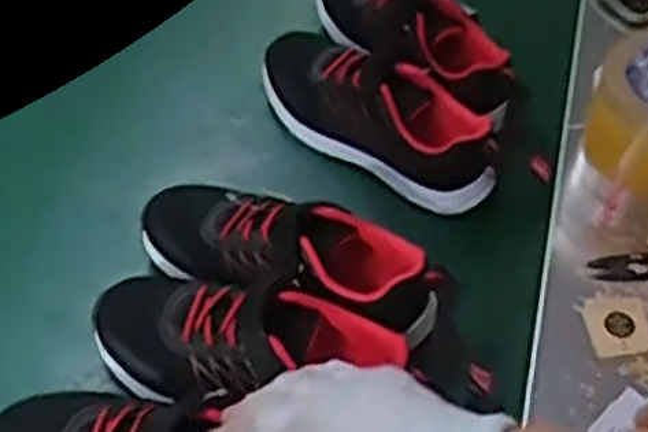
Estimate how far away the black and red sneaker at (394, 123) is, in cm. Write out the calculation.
Opposite edges: (264, 52), (496, 179)
True size across the line of sight: about 22.9 cm
Size in pixels = sqrt((496 - 264)^2 + (179 - 52)^2) = 264 px
Focal length: about 920 px
Depth = focal length * true size / size in pixels = 920 * 22.9 / 264 = 79.8 cm
